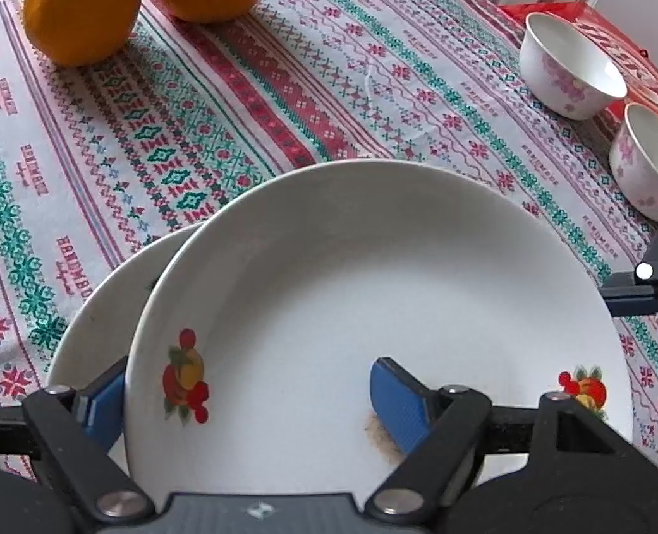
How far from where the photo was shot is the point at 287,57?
1.013ft

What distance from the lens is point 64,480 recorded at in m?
0.064

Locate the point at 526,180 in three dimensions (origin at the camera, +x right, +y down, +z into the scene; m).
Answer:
(0.144, -0.060, 0.315)

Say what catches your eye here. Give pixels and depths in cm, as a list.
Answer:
- patterned tablecloth (203, 133): 25.6 cm
- red box (645, 70): 55.9 cm

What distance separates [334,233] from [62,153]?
0.166 meters

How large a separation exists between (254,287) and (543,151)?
28.8 cm

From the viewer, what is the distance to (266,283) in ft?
0.516

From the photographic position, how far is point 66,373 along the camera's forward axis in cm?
13.1

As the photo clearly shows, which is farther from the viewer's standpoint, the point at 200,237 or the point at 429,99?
the point at 429,99

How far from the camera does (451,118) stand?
0.323 meters

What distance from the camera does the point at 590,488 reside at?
5.9 cm

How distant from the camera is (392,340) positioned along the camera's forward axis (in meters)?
0.166

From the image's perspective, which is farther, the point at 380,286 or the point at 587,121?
the point at 587,121

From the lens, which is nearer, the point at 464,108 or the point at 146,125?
the point at 146,125

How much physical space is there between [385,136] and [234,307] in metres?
0.184

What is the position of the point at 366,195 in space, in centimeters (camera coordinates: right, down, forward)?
(1.4, -2.6, 16.8)

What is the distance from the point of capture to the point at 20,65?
0.246 m

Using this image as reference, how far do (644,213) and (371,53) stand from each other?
0.261 metres
